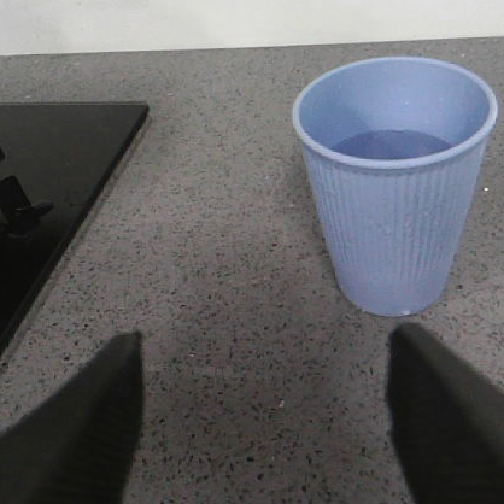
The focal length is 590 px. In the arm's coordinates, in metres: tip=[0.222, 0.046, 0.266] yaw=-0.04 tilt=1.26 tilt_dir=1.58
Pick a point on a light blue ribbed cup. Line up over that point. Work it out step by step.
Light blue ribbed cup: pixel (391, 214)
Spot straight below the gripper: below the picture
Error right in the picture: about 0.041 m
Error up in the picture: about 0.111 m
Picture right, in the arm's axes = (cos(yaw), sin(yaw)) = (cos(-0.04), sin(-0.04)) = (0.999, -0.040)
Picture up, in the arm's axes = (-sin(yaw), cos(yaw)) = (0.040, 0.999)
Move = error right * picture right + error up * picture up = 0.041 * (0.999, -0.040) + 0.111 * (0.040, 0.999) = (0.045, 0.109) m
New position = tip + move = (0.222, 0.046) + (0.045, 0.109) = (0.267, 0.155) m
Distance to move = sqrt(0.045^2 + 0.109^2) = 0.118 m
Lined up already (within 0.02 m)? 0.118 >= 0.02, so no
